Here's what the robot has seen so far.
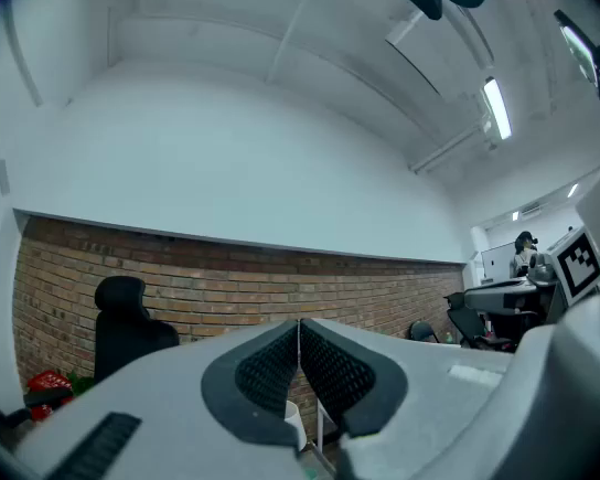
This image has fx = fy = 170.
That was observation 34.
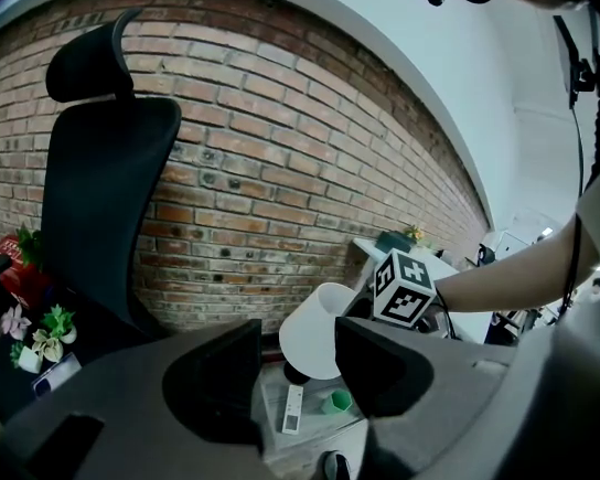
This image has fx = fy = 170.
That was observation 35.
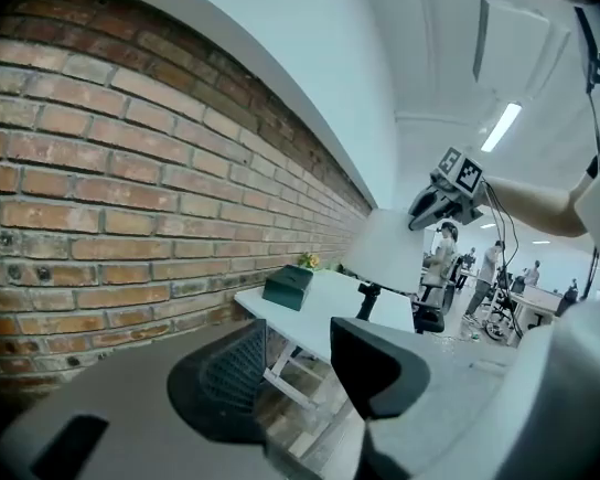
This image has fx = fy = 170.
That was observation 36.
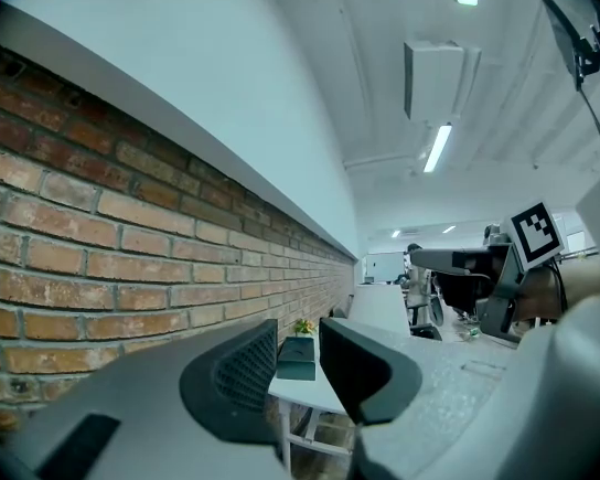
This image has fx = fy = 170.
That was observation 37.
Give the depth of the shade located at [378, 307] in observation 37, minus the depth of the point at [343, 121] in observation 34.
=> -4.0 feet
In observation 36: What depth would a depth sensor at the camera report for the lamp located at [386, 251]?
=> 1.2 feet
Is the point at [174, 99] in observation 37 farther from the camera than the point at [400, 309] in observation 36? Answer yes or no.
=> no
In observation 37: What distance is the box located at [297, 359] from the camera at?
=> 1.8 feet
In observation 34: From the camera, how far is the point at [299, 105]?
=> 4.6 feet
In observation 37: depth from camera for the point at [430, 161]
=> 7.9 feet
